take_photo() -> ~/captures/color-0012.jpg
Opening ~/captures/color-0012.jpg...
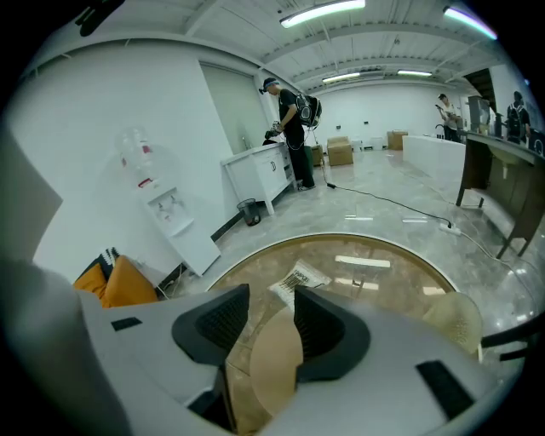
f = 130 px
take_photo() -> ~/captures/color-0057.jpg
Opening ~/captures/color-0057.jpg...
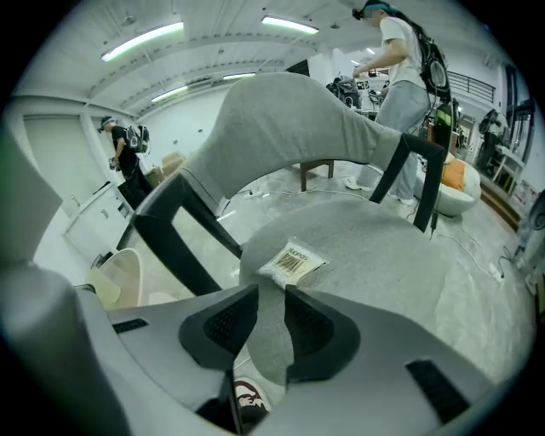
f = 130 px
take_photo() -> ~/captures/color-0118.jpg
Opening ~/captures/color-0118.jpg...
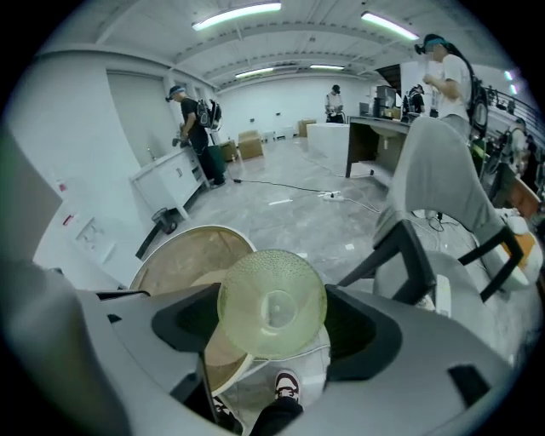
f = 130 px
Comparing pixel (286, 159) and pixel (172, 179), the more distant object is pixel (286, 159).
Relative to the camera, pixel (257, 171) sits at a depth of 2.27 m.
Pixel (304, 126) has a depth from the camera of 4.30 m.
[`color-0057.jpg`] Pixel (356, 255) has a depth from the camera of 0.21 m.
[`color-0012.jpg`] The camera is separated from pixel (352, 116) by 3.63 m.
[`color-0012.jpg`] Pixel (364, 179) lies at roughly 1.72 m from the camera.
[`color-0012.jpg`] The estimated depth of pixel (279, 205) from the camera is 1.79 m.
